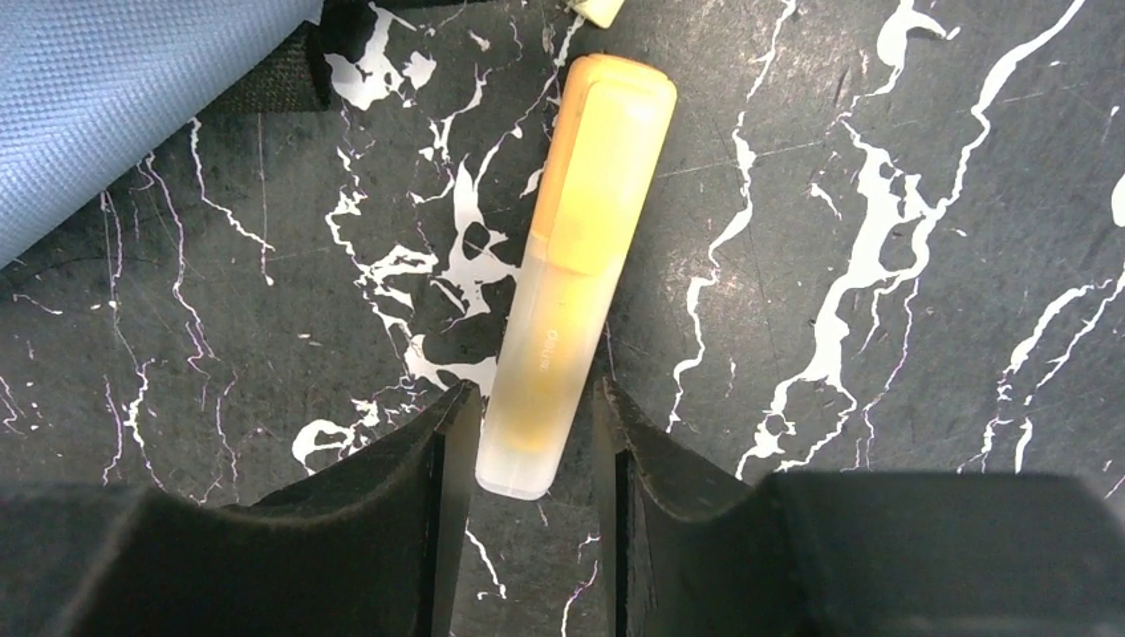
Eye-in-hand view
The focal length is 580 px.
Q1. Measured side to side, is the yellow marker at <618, 96> larger than 0.01 m? Reply YES or NO.
A1. YES

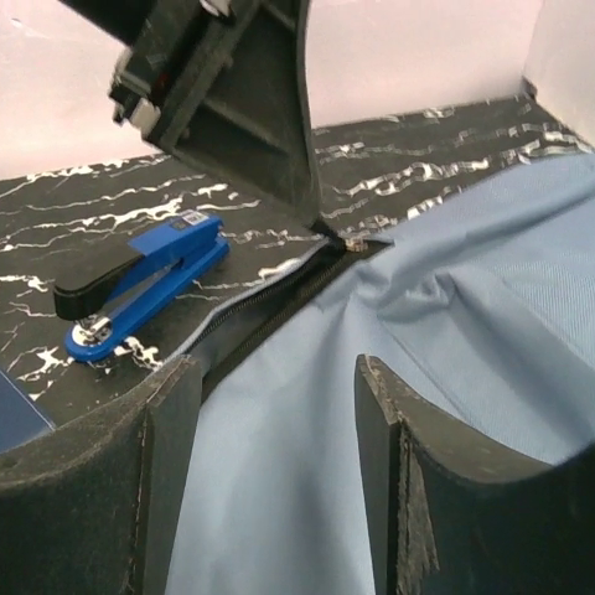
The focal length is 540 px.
Q2. Measured side to side, is the blue stapler at <145, 269> larger than 0.075 m? Reply YES or NO.
A2. NO

